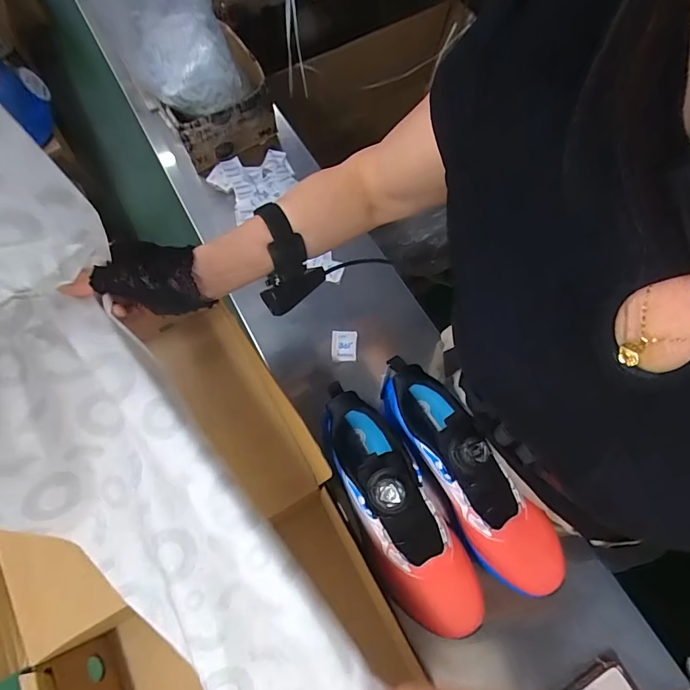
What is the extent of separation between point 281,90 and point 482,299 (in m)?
0.946

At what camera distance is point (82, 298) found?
0.370 meters

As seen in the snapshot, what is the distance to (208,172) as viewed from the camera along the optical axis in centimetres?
72.2

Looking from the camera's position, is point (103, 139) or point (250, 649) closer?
point (250, 649)

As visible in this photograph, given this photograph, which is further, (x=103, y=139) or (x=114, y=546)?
(x=103, y=139)

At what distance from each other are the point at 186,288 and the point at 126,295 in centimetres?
5.5

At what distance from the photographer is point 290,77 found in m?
1.046

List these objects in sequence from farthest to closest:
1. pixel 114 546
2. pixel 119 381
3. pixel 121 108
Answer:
pixel 121 108 → pixel 114 546 → pixel 119 381

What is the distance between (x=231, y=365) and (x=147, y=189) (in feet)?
2.149

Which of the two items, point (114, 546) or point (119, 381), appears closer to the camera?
point (119, 381)

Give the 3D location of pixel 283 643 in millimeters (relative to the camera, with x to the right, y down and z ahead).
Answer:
(-57, 277, 387)

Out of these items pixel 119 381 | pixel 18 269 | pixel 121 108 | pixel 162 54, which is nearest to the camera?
pixel 18 269

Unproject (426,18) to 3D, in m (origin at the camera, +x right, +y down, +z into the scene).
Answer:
(0.217, -0.870, 1.110)

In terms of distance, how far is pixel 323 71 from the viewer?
43.22 inches

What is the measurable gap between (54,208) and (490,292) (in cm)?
36.0

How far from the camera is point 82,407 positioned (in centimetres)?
38.7

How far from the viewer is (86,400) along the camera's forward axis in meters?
0.388

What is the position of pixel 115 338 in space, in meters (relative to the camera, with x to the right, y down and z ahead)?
(-0.196, -0.005, 0.358)

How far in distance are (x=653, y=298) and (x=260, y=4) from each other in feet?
3.436

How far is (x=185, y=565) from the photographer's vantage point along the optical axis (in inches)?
15.04

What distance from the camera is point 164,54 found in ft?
2.072

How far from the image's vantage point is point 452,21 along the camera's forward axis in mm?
1162

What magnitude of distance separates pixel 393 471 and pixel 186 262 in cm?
27.6
